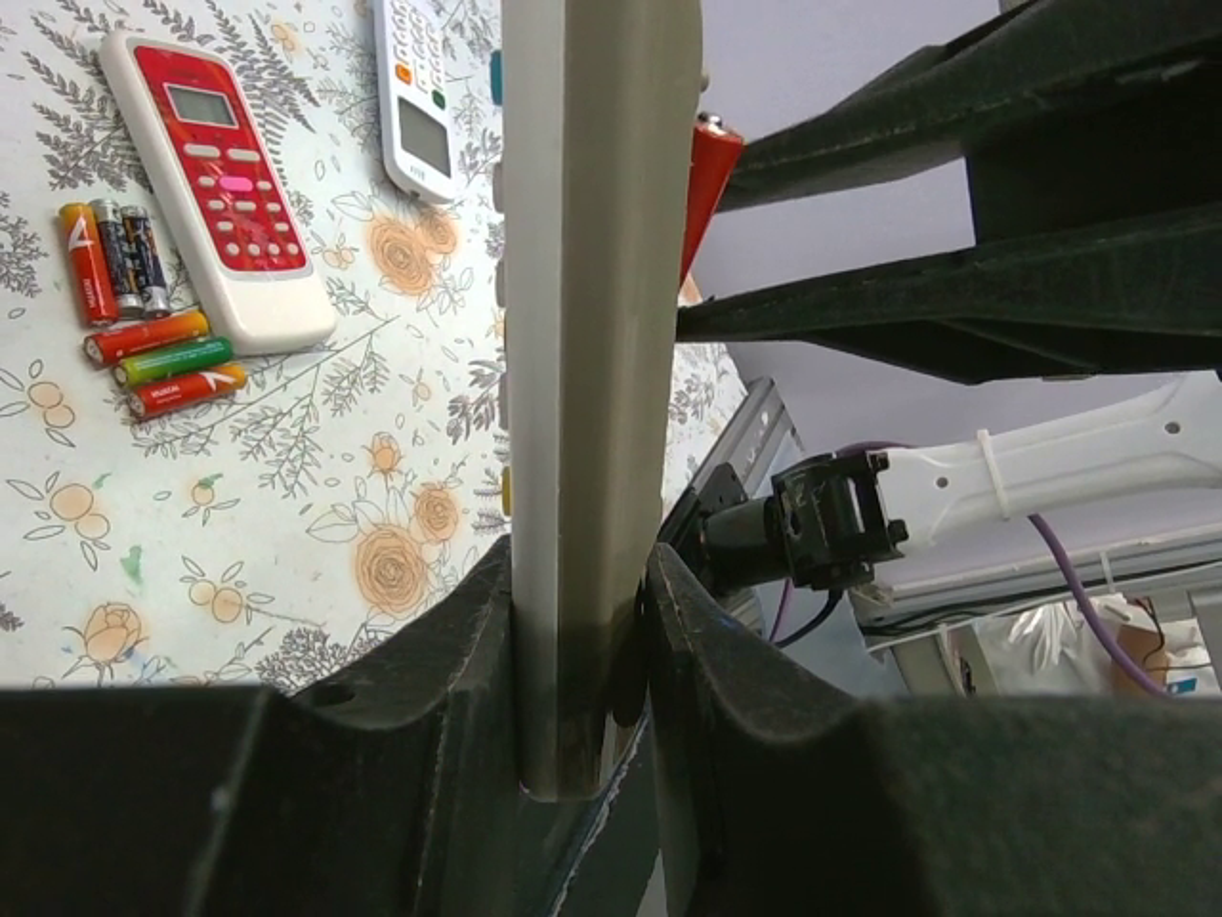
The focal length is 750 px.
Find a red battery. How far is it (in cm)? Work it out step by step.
Pixel: (111, 344)
Edges: (86, 354), (205, 320)
Size in the image = √((205 - 86)² + (354 - 320)²) = 124 px
Real size ≈ 4.2 cm
Depth = focal length × real size / size in the image = 750 × 4.2 / 124 = 25.4 cm
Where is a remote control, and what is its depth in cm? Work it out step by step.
Pixel: (222, 201)
Edges: (155, 41), (285, 349)
Size in the image = √((285 - 155)² + (349 - 41)²) = 334 px
Real size ≈ 13.1 cm
Depth = focal length × real size / size in the image = 750 × 13.1 / 334 = 29.4 cm
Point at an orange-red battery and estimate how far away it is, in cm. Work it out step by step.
Pixel: (79, 224)
Edges: (72, 203), (103, 325)
Size in the image = √((103 - 72)² + (325 - 203)²) = 126 px
Real size ≈ 4.5 cm
Depth = focal length × real size / size in the image = 750 × 4.5 / 126 = 26.8 cm
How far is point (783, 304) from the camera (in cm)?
11.0
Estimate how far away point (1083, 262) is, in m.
0.100
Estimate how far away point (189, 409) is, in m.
0.281
